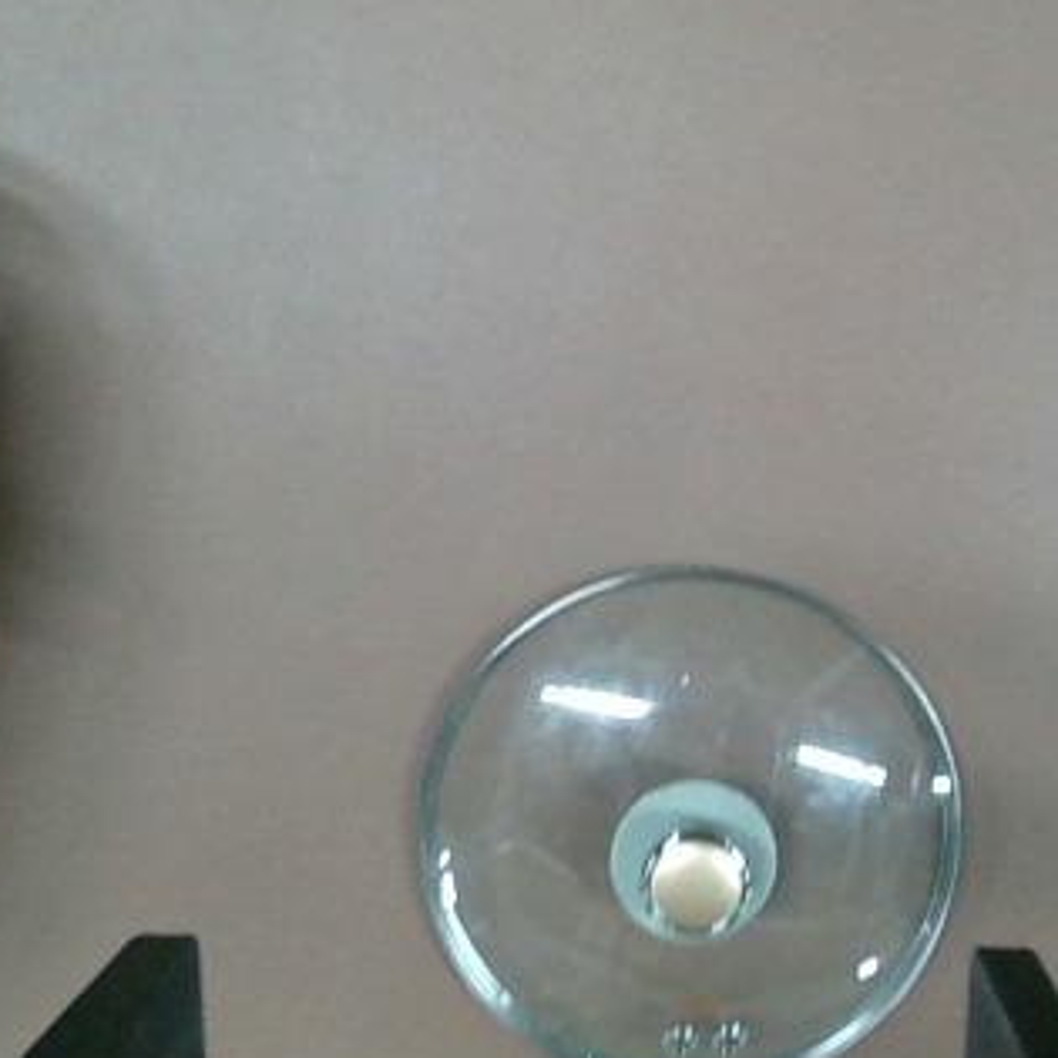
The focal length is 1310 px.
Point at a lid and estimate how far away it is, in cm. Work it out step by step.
Position in the image: (693, 797)
Opposite edges: (424, 829), (958, 829)
Size in pixels = 958 - 424 = 534 px
Physical size: about 24.0 cm
Distance = focal length * physical size / size in pixels = 1310 * 24.0 / 534 = 58.9 cm
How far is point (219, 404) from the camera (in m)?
0.563
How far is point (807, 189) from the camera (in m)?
0.559
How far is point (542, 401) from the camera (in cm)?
56.6
